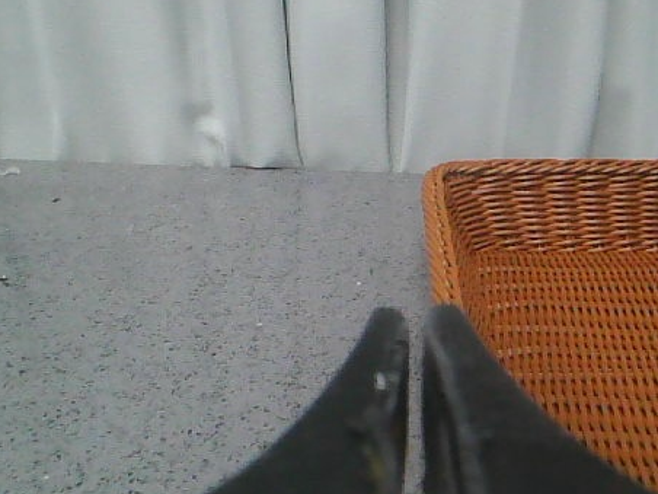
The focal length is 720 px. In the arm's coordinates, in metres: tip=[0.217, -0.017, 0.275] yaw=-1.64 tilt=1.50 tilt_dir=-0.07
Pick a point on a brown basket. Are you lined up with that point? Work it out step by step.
Brown basket: at (443, 217)
Where the gripper would land if it went straight down: below the picture
Error right in the picture ≈ 0.027 m
Error up in the picture ≈ 0.275 m
Picture right, in the arm's axes = (cos(yaw), sin(yaw)) = (cos(-1.64), sin(-1.64)) = (-0.069, -0.998)
Picture up, in the arm's axes = (-sin(yaw), cos(yaw)) = (0.998, -0.069)
Move = error right × picture right + error up × picture up = 0.027 × (-0.069, -0.998) + 0.275 × (0.998, -0.069) = (0.273, -0.046) m
New position = tip + move = (0.217, -0.017) + (0.273, -0.046) = (0.490, -0.063) m
Length of the move = √(0.273² + (-0.046)²) = 0.277 m
Lined up (within 0.02 m)? 0.277 ≥ 0.02, so no
